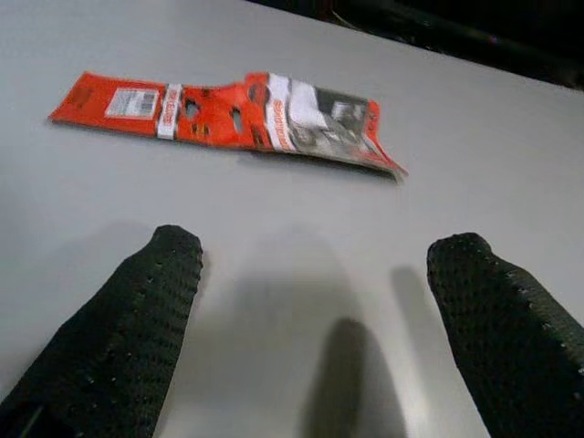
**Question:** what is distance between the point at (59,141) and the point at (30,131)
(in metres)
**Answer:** 0.01

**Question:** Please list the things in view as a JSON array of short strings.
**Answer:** ["red and white packet", "pale flat surface", "two black textured gripper fingers", "dark object at the top edge"]

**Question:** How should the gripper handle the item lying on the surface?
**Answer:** Grasp it gently across its narrow width.

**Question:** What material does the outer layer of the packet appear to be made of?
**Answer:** The outer layer of the packet appears to be made of thin, flexible plastic film.

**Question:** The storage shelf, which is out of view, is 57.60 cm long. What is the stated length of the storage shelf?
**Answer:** The stated length of the storage shelf is 57.60 cm.

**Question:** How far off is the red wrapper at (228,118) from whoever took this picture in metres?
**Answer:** 0.16

